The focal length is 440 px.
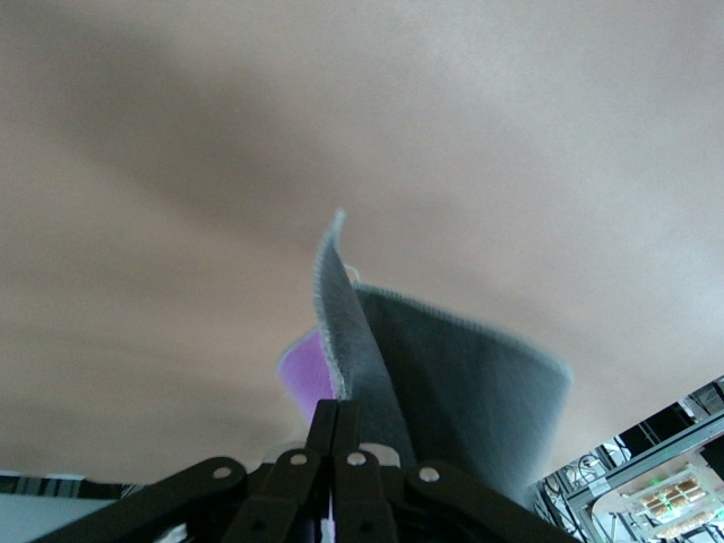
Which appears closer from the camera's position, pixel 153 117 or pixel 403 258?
pixel 153 117

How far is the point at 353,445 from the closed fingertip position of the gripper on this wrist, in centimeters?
4.0

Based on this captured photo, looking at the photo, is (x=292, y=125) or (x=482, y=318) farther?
(x=482, y=318)

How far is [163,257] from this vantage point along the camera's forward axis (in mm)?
473

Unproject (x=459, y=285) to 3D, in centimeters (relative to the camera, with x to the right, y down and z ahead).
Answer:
(13.6, 1.3, 63.2)

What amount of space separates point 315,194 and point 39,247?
27.8cm

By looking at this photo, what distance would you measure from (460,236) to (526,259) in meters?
0.130

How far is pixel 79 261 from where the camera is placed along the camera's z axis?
450 mm

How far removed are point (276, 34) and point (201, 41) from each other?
0.195 ft

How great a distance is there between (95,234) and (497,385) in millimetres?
415

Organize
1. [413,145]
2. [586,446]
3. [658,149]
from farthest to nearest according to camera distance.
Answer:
1. [586,446]
2. [658,149]
3. [413,145]

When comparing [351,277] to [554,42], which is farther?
[351,277]

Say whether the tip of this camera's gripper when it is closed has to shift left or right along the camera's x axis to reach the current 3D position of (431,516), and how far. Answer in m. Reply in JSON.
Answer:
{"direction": "right", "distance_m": 0.026}

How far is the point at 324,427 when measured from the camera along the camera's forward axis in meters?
0.139

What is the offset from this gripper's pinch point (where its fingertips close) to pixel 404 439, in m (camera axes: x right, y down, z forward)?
(0.025, 0.001, 0.006)

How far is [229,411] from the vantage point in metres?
0.695

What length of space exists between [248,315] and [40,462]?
431 mm

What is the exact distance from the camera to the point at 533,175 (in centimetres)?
52.9

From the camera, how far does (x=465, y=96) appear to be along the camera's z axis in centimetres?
43.6

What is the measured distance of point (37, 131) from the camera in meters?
0.361

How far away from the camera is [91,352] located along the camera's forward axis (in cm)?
53.9

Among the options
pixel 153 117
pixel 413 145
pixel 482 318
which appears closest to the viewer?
pixel 153 117

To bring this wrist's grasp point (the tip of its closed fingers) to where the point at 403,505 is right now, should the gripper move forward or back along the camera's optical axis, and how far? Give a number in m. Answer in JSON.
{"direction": "back", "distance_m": 0.056}

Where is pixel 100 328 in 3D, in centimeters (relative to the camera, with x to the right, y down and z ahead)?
(-31.6, 6.2, 51.8)

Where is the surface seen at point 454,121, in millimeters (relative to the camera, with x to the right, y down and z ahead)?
(91, -160, 451)

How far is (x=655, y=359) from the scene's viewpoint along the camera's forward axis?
38.75 inches
